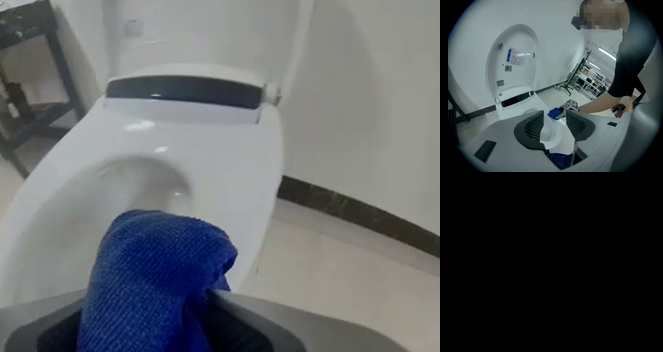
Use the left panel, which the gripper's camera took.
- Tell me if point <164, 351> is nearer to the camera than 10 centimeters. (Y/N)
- Y
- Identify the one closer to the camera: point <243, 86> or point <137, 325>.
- point <137, 325>
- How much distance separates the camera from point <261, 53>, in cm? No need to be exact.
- 38 centimeters
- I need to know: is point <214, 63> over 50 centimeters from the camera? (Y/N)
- N
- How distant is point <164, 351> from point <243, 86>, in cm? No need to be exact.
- 40 centimeters
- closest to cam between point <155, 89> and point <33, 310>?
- point <33, 310>
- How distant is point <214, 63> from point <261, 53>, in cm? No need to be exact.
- 10 centimeters
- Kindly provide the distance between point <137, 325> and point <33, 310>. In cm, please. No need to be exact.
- 5 centimeters
